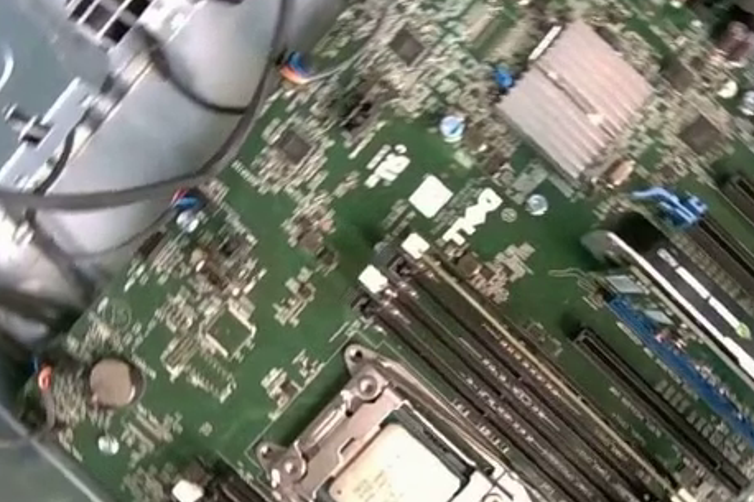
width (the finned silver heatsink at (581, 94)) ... 2 inches.
